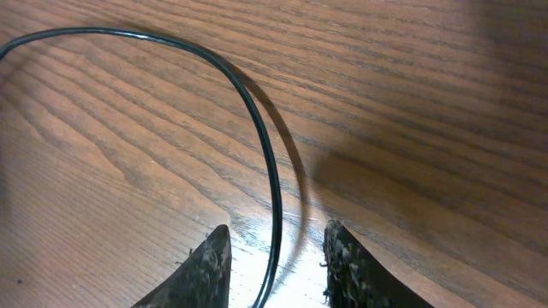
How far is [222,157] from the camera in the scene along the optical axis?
15.7cm

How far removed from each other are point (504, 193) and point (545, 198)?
1.3 centimetres

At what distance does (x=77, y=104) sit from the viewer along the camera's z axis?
0.646ft

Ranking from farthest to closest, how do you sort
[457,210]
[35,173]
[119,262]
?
1. [35,173]
2. [119,262]
3. [457,210]

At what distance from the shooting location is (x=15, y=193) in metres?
0.212

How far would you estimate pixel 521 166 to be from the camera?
0.372ft

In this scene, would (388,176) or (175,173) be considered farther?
(175,173)

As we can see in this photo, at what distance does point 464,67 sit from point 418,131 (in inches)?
1.34

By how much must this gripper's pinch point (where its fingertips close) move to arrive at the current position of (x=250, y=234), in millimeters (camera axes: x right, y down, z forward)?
(-11, 9, 55)

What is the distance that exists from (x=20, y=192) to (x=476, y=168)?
29.6cm

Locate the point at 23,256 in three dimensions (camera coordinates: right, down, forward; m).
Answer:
(-0.184, 0.077, 0.205)

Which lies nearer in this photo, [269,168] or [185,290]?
[185,290]

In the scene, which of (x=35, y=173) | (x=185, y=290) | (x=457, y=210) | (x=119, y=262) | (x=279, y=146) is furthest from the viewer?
(x=35, y=173)

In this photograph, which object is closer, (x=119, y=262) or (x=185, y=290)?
(x=185, y=290)

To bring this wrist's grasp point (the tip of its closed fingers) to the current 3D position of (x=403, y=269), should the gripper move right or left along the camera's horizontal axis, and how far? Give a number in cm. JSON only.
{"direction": "right", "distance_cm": 6.0}

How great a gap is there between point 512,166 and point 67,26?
0.287m

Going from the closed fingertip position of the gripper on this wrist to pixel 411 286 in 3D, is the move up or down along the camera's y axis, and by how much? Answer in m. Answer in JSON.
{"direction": "down", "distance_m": 0.025}

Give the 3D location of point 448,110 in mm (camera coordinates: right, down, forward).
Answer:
(79, -19, 123)

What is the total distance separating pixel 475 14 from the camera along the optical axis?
0.122 meters

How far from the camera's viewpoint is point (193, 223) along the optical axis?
16.1 cm

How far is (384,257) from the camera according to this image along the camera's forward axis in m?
0.128

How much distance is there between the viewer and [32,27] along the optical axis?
0.218 meters

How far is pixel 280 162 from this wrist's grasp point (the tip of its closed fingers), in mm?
60

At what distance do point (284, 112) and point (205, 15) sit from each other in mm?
80

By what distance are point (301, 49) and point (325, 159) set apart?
2.35 inches

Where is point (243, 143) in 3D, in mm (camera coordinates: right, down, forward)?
(-15, -5, 154)

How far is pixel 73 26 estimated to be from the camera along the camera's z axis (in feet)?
0.666
